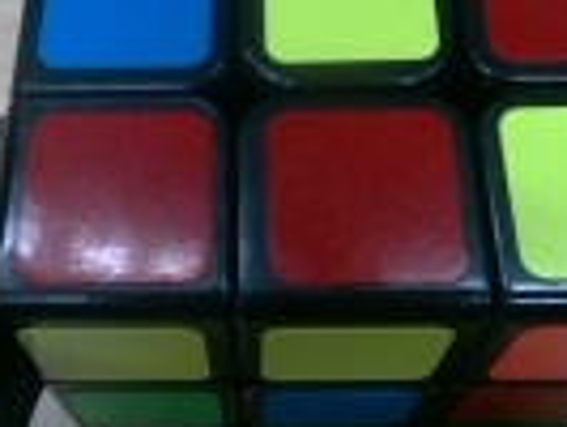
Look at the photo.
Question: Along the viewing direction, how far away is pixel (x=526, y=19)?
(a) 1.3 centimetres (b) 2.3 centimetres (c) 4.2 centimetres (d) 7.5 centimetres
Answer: (d)

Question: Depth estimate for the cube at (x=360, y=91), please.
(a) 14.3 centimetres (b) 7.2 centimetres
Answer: (b)

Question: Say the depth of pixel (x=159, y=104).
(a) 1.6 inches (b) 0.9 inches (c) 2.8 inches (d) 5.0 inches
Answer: (c)

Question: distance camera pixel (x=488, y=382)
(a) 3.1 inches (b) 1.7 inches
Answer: (a)

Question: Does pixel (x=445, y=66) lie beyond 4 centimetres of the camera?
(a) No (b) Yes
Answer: (b)

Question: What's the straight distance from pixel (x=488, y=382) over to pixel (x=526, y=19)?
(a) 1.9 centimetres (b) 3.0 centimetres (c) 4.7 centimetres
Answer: (b)

